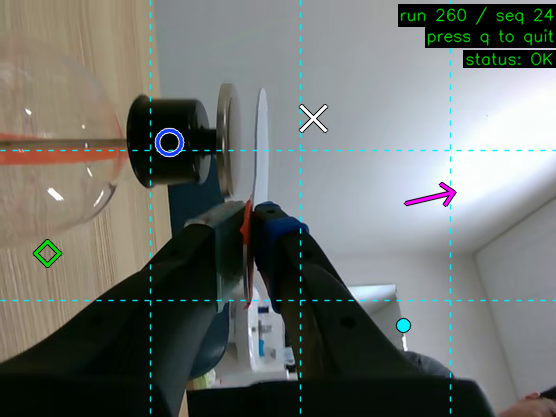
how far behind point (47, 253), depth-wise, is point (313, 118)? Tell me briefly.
Around 1.24 m deeper.

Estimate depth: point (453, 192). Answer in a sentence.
Its depth is about 2.07 m.

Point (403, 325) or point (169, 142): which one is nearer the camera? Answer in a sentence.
That's point (169, 142).

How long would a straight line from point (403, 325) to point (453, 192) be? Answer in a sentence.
I get 1.25 m.

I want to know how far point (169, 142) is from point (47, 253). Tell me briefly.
~0.19 m

